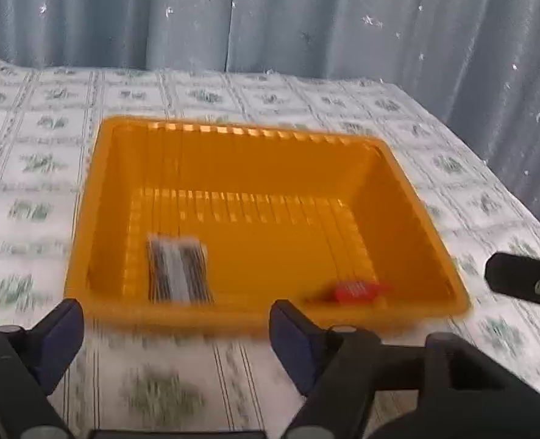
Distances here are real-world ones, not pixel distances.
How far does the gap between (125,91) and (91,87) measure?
0.051 meters

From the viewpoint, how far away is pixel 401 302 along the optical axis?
363mm

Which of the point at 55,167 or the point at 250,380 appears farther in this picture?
the point at 55,167

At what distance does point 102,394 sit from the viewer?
0.258 metres

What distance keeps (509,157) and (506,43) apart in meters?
0.450

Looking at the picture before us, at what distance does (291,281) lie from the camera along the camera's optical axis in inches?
14.61

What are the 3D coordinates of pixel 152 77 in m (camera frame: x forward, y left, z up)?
(0.641, 0.171, 0.213)

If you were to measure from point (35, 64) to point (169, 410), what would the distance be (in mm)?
618

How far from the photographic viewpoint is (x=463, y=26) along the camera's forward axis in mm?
867

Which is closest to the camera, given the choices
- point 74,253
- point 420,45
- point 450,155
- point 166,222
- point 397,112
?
point 74,253

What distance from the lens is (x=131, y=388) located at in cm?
26.8

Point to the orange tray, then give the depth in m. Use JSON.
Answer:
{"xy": [403, 202], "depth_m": 0.388}

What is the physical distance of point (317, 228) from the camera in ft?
1.405

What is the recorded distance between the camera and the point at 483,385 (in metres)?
0.083

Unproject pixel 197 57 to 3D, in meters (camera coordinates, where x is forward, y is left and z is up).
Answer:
(0.690, 0.111, 0.259)

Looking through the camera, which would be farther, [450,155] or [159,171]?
[450,155]

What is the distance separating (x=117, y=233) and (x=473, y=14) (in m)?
0.889

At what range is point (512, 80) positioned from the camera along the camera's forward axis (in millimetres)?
872
